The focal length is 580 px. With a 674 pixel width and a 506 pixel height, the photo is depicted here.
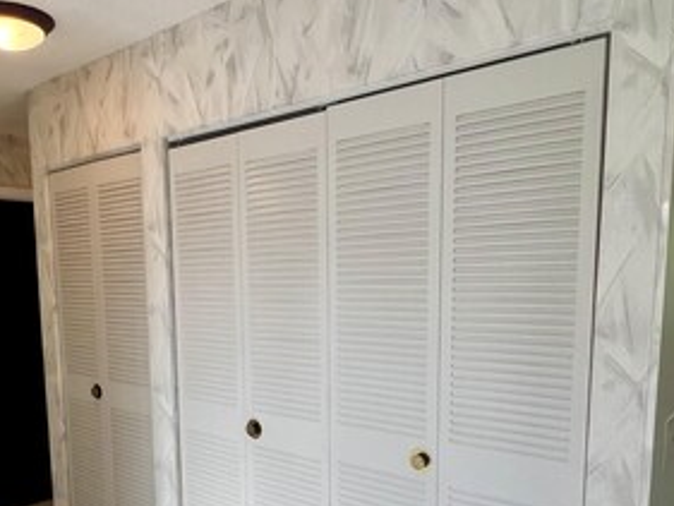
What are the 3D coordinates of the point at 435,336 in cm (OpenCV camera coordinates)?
(26, 24, 160)

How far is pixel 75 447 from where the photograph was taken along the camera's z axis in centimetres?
262

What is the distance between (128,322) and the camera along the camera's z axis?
2383mm

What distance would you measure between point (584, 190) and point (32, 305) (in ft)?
11.8

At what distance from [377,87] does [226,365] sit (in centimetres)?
105

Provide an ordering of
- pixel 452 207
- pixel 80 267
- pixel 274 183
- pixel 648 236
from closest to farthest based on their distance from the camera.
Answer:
pixel 648 236
pixel 452 207
pixel 274 183
pixel 80 267

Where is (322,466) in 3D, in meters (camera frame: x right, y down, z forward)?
(-0.05, 0.70, 1.80)

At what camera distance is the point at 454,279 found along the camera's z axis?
1.58 meters

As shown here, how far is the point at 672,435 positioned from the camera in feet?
4.95

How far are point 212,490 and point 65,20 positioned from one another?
179 centimetres

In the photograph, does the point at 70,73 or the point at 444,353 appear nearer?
the point at 444,353

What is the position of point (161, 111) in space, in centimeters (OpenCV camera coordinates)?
(-68, -51, 227)

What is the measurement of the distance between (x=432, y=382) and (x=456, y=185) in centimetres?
52

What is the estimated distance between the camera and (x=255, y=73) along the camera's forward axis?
202 cm

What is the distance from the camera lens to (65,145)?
8.66 feet

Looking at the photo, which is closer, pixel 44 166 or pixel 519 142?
pixel 519 142

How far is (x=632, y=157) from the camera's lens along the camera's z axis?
139 centimetres

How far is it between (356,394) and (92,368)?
1.45 m

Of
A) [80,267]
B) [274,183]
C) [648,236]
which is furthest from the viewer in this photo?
[80,267]

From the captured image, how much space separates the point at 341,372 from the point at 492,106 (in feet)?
2.70

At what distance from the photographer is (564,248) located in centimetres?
145

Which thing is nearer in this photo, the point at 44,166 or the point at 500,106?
the point at 500,106

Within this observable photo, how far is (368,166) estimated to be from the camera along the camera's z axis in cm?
177
